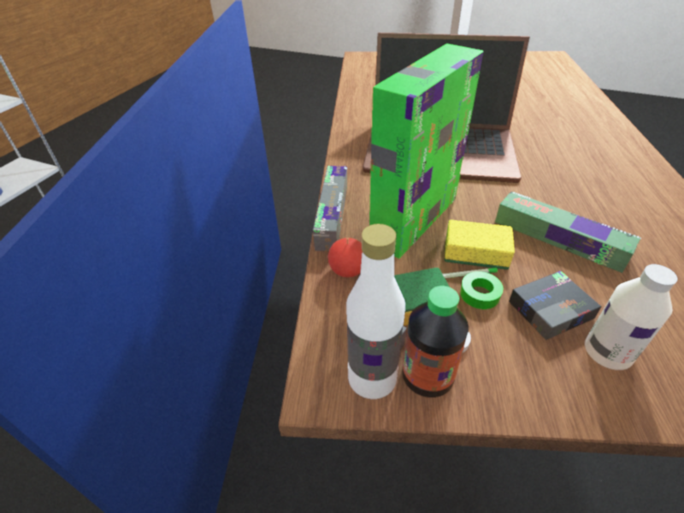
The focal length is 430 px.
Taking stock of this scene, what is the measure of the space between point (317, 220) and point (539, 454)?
3.723ft

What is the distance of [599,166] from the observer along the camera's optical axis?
88.3 centimetres

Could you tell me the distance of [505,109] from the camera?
96.0cm

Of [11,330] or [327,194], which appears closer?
[11,330]

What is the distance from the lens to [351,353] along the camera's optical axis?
1.570 ft

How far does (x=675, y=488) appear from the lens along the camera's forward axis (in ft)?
4.139

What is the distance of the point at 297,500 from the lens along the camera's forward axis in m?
1.262

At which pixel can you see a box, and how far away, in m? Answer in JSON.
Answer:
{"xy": [568, 231], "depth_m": 0.679}

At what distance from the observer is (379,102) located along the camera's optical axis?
0.549 metres

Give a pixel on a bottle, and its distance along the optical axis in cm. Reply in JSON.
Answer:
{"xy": [632, 318], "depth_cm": 48.3}

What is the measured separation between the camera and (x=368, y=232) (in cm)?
38.6

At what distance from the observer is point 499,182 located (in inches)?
33.38

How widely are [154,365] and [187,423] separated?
248mm

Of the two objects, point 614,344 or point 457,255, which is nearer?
point 614,344

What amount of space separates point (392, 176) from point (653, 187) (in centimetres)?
56.6

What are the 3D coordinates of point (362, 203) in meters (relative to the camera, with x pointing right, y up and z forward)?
(0.038, 0.100, 0.809)

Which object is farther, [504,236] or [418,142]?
[504,236]

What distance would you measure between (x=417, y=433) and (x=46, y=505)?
1336 millimetres

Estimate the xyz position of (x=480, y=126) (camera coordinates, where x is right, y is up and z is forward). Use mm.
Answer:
(318, 296, 990)
